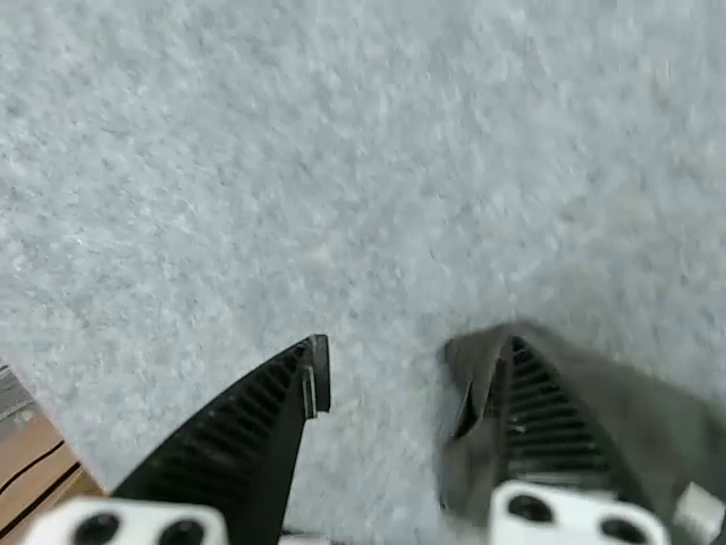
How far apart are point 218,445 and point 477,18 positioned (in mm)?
199

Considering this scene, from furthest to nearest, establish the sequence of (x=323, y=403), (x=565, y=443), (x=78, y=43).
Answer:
(x=78, y=43), (x=323, y=403), (x=565, y=443)

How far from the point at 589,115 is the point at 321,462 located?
202 mm

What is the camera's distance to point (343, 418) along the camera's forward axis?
0.250m

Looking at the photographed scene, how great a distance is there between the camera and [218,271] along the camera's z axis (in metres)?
0.235

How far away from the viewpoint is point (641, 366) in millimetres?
248

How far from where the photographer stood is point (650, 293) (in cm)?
24.1

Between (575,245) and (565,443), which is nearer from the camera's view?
(565,443)

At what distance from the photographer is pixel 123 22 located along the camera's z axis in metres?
0.214

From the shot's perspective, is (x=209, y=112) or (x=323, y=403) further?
(x=209, y=112)

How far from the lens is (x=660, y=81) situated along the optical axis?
222 millimetres

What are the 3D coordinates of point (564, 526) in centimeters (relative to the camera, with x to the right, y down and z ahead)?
(2.9, 3.5, 7.0)

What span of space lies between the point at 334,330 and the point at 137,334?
91 mm

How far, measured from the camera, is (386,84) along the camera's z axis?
8.66 inches

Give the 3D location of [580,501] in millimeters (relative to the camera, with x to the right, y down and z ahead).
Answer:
(33, 33, 73)

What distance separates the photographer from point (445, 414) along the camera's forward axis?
0.821 ft

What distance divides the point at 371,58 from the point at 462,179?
65 mm
